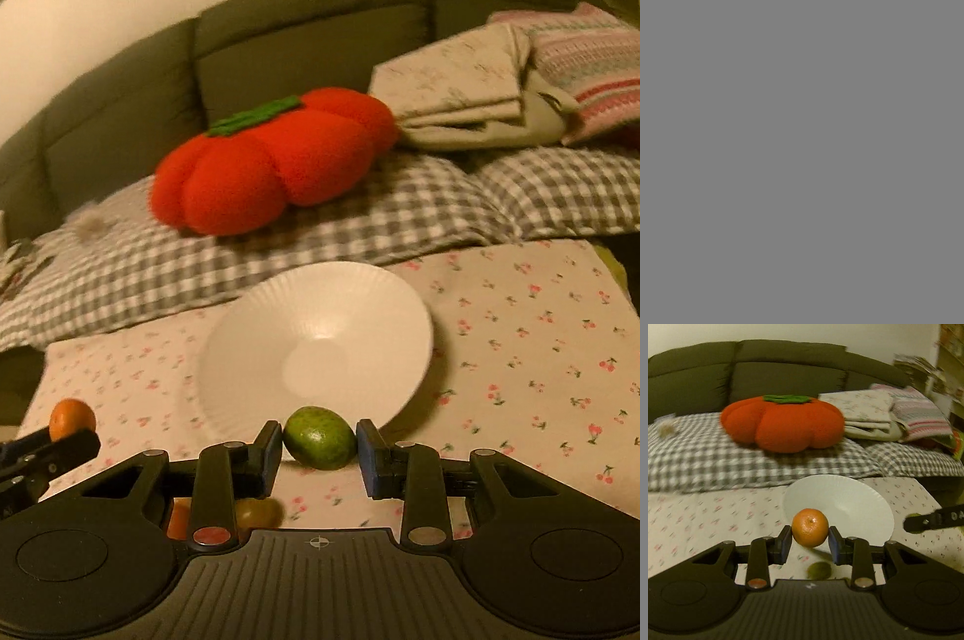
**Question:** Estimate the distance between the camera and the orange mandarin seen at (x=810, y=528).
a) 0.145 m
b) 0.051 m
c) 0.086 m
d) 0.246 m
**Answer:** a) 0.145 m

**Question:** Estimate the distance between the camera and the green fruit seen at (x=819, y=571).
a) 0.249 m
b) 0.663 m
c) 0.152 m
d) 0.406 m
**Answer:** a) 0.249 m

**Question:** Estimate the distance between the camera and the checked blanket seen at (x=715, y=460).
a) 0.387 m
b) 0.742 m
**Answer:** a) 0.387 m

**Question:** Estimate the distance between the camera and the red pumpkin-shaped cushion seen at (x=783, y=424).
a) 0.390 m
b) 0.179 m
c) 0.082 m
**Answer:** a) 0.390 m

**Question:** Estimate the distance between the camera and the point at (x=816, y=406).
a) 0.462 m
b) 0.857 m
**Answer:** a) 0.462 m

